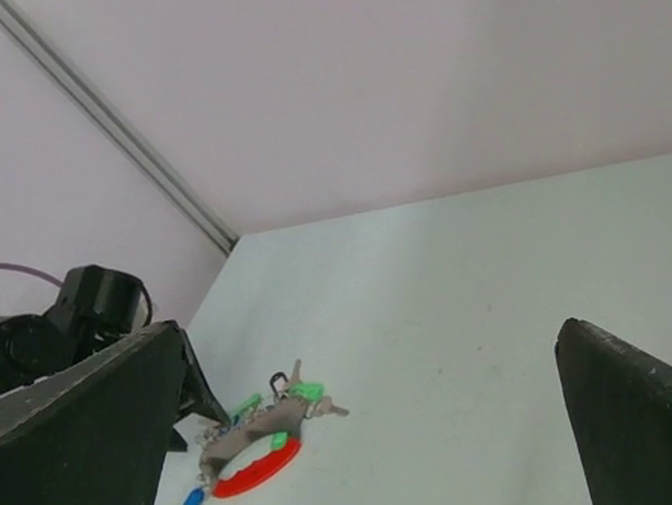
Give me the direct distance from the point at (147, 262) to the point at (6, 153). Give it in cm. 25.5 centimeters
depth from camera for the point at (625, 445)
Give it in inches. 4.3 inches
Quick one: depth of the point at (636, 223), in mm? 631 millimeters
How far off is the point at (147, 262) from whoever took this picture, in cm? 104.8 centimeters
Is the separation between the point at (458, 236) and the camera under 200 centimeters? Yes
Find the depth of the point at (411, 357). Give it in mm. 690 millimeters
